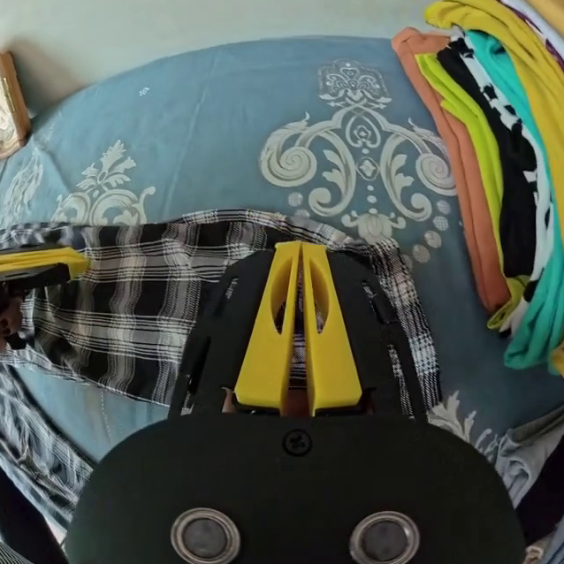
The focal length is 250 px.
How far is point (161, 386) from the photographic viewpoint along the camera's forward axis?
0.220 m

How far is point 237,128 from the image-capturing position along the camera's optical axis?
288mm

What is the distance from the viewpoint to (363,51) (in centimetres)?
29.9

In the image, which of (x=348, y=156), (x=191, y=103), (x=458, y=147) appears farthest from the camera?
(x=191, y=103)

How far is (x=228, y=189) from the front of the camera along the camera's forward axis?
0.267 metres

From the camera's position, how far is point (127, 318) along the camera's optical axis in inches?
9.69

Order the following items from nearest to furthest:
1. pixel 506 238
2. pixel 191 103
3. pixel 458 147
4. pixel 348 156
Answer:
pixel 506 238 → pixel 458 147 → pixel 348 156 → pixel 191 103

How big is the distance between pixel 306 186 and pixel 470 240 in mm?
178

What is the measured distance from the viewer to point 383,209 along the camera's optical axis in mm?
234

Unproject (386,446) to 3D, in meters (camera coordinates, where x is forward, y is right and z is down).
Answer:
(0.046, 0.023, 0.038)

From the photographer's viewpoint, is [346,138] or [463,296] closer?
[463,296]

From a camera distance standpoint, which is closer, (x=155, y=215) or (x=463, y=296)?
(x=463, y=296)

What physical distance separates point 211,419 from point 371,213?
234 millimetres

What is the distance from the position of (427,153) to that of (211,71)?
0.394m

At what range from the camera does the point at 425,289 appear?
8.25 inches

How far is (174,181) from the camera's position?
284 mm

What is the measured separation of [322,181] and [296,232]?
0.228ft

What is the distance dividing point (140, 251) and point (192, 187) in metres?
0.099

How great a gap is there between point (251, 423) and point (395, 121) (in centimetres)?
34.9

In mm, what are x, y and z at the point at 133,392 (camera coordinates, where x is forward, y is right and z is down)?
(218, -153, 116)

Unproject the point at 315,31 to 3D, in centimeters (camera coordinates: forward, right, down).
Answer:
(32.3, 5.7, -49.1)

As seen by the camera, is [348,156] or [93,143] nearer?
[348,156]

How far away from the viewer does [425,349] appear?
0.556ft
